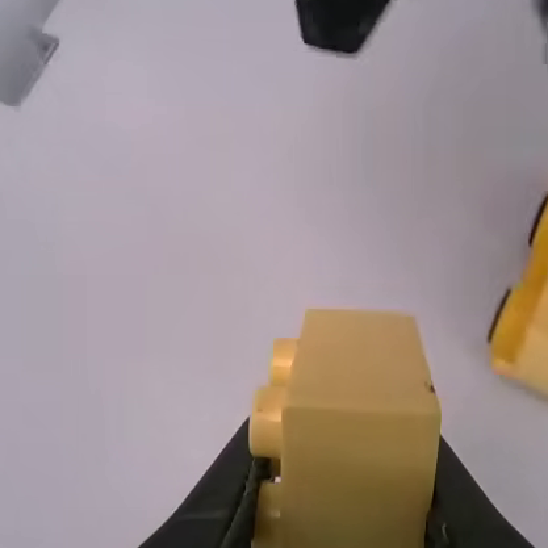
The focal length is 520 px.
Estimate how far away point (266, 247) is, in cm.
28.8
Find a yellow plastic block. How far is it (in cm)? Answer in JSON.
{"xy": [355, 411], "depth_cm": 6.0}
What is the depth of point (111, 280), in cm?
31.7
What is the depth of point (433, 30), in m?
0.30
